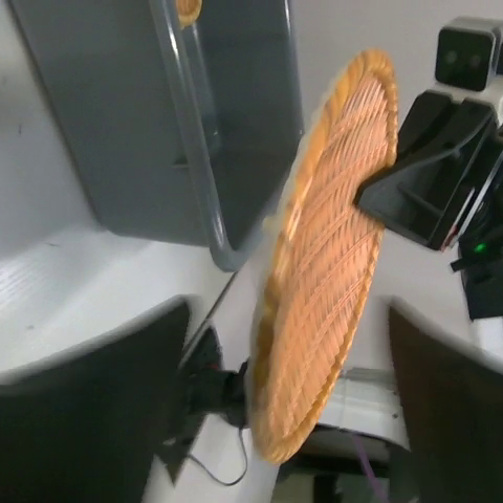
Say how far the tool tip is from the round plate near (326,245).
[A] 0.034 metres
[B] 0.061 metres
B
